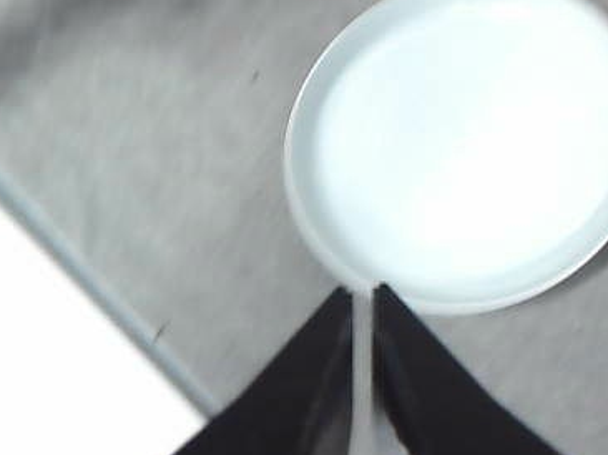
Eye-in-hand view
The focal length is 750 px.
What's the actual width across the plate in cm? Round it. Return JSON. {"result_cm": 19}
Estimate depth: the plate. Use cm. Round it. Return JSON. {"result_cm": 39}
